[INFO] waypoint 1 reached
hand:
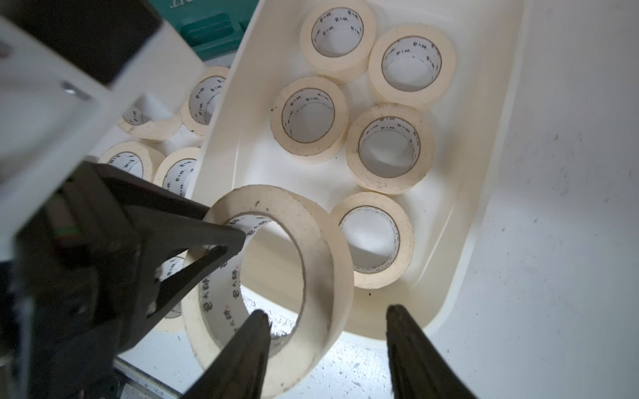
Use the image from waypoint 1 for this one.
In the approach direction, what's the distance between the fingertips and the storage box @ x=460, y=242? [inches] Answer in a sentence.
Measured along the approach axis, the fingertips are short of the storage box @ x=460, y=242 by 5 inches.
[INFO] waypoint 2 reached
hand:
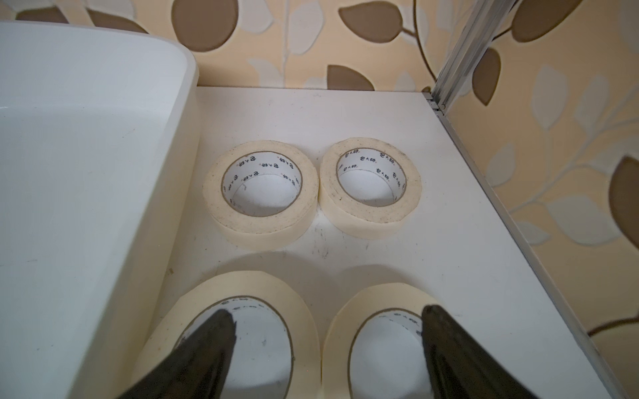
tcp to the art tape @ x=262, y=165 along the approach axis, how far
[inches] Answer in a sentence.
Along the tool axis, the art tape @ x=262, y=165 sits beyond the tool tip by 8 inches.
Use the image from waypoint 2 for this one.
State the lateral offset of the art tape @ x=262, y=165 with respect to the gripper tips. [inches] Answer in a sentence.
The side offset from the fingertips to the art tape @ x=262, y=165 works out to 3 inches to the left.
